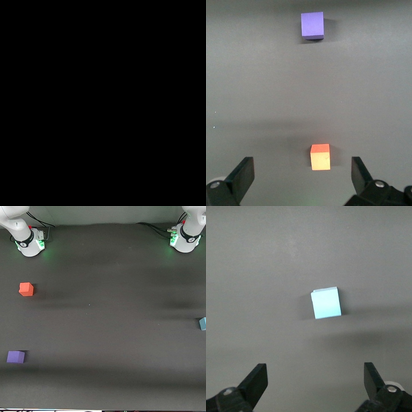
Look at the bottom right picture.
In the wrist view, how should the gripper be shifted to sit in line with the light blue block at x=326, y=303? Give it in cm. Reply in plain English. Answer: I'd say 0.9 cm right and 6.1 cm up.
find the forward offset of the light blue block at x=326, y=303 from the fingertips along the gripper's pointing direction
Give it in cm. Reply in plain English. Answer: I'd say 20.5 cm.
